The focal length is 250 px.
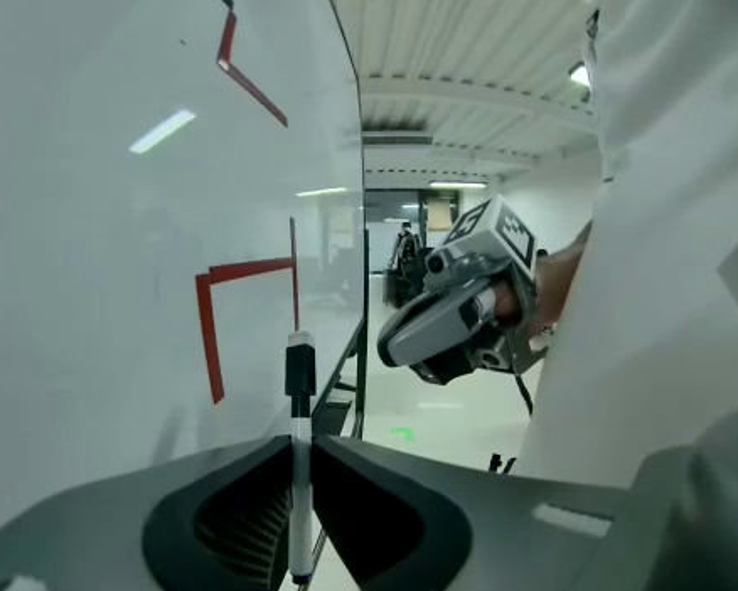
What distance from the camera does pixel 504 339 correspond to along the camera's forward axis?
0.23 m

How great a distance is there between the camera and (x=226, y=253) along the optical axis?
0.463 ft

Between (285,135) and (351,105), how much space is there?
57.3 cm

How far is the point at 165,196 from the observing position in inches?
3.56

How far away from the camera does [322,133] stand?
0.35m

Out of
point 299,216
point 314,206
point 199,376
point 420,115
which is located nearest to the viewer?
point 199,376

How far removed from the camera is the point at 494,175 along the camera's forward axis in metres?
4.90

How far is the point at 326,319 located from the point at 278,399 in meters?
0.19

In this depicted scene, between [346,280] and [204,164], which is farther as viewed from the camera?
[346,280]

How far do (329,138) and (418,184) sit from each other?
16.227 ft

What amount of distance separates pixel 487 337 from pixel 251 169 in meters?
0.25

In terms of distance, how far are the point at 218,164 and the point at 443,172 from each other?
5.49m

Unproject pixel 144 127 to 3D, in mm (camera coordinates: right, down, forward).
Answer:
(-92, -78, 72)

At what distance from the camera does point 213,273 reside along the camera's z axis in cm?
12.8

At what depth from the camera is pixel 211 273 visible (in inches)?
4.98

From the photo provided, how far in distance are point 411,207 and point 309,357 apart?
534.8cm

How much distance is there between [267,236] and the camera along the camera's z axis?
19.5 centimetres

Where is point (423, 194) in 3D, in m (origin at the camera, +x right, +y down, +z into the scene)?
(1.135, -2.006, 5.059)

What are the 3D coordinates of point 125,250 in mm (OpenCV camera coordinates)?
(-94, -21, 71)

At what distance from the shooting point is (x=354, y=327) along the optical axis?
72.2cm

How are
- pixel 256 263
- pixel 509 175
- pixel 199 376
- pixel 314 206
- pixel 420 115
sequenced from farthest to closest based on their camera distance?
pixel 509 175 → pixel 420 115 → pixel 314 206 → pixel 256 263 → pixel 199 376

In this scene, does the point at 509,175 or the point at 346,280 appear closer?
the point at 346,280

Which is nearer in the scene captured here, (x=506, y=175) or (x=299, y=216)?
(x=299, y=216)
